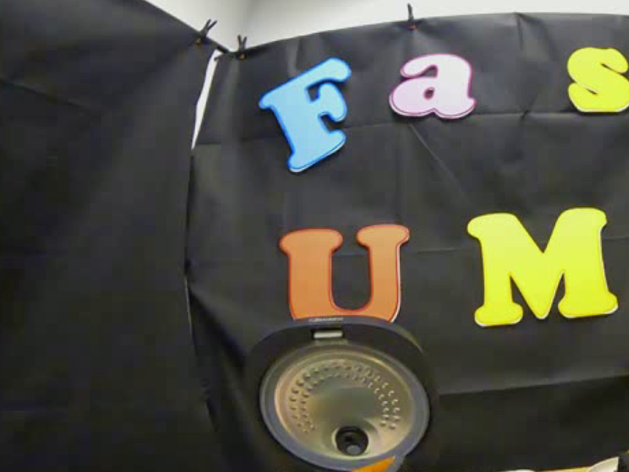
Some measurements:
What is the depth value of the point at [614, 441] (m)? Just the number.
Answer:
0.729
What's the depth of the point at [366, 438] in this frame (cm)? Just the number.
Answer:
46.9
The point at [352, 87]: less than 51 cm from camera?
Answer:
No
